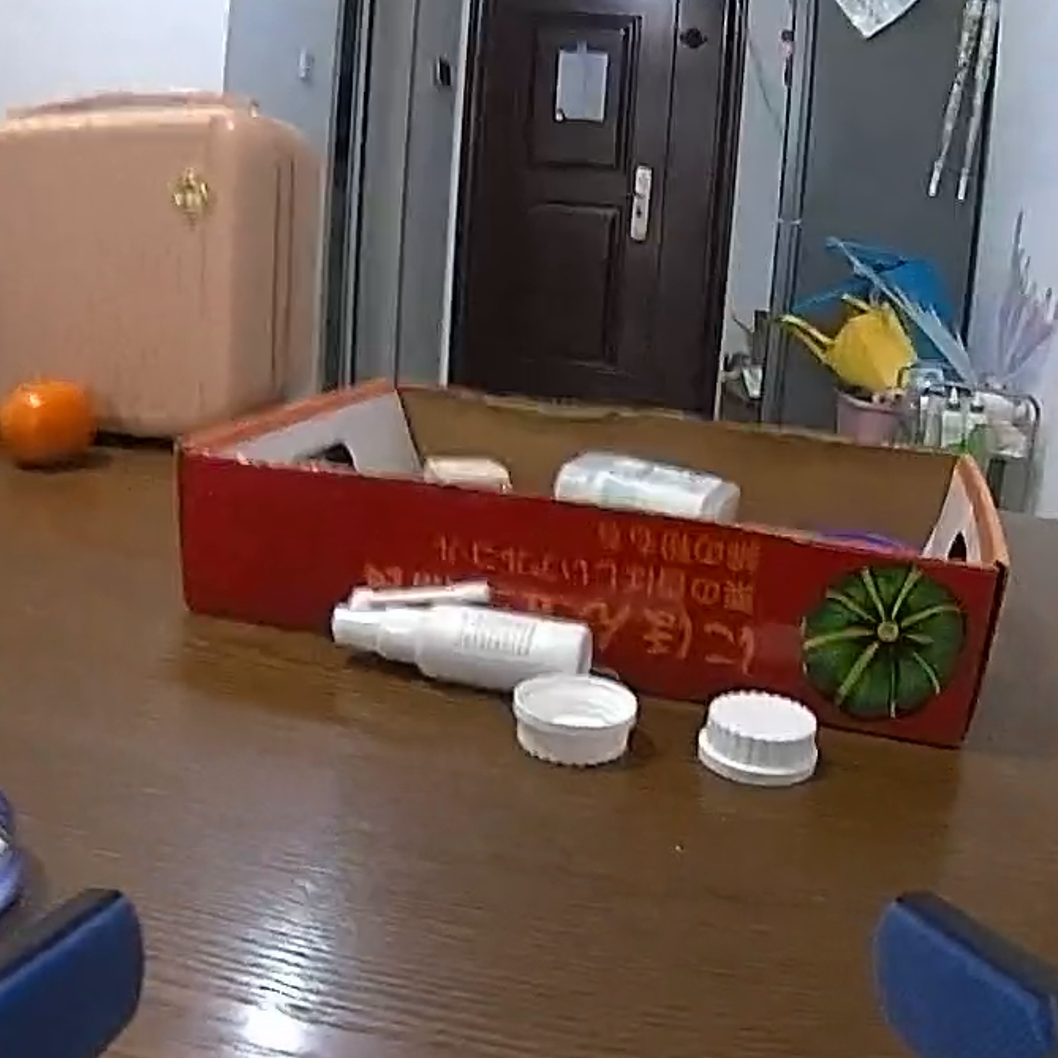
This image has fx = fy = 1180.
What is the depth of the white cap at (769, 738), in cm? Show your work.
Actual size ≈ 3.9 cm
Opposite edges: (699, 738), (816, 738)
Size in pixels = 816 − 699 = 117 px
Depth = focal length × actual size / size in pixels = 1180 × 3.9 / 117 = 39.3 cm
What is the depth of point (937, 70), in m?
2.795
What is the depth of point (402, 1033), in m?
0.249
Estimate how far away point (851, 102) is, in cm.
288.4
